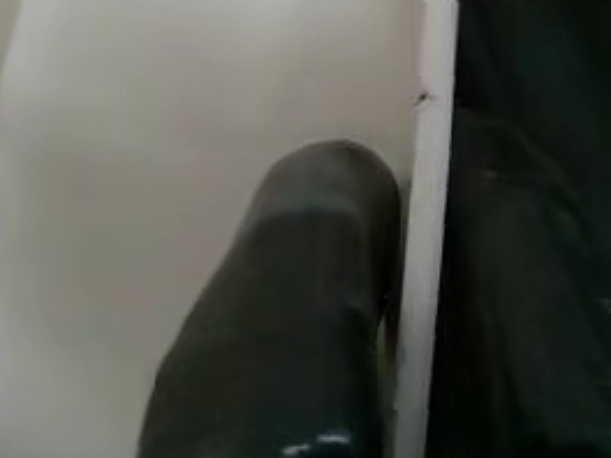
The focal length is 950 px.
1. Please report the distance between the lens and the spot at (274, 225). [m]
Depth: 0.069 meters.
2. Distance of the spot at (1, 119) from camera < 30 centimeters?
yes
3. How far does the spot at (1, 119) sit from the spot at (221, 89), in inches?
Straight line: 1.2 inches.
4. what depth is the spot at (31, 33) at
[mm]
136 millimeters from the camera.
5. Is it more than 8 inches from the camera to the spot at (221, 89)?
no
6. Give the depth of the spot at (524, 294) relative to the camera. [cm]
Its depth is about 6.6 centimeters.
